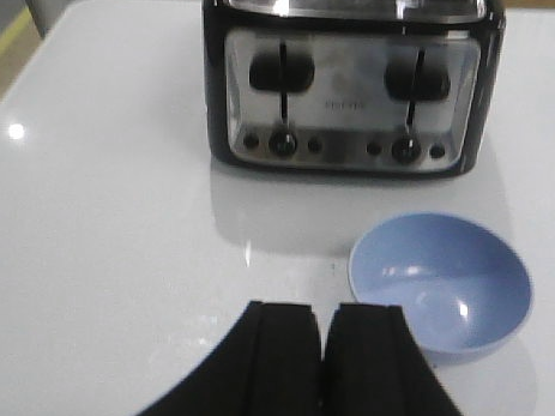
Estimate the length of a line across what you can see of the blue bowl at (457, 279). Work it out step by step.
Real span ≈ 12.9 cm
Opposite edges: (373, 229), (513, 331)
Apparent span = √((513 − 373)² + (331 − 229)²) = 173 px
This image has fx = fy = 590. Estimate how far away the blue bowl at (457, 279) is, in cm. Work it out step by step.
Distance from the camera = focal length × real span / apparent span = 590 × 12.9 / 173 = 44.0 cm
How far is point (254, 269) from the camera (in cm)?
50.3
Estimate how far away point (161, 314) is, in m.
0.468
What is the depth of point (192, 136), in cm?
63.5
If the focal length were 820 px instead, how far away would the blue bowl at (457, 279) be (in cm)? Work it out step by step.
Distance from the camera = focal length × real span / apparent span = 820 × 12.9 / 173 = 61.1 cm
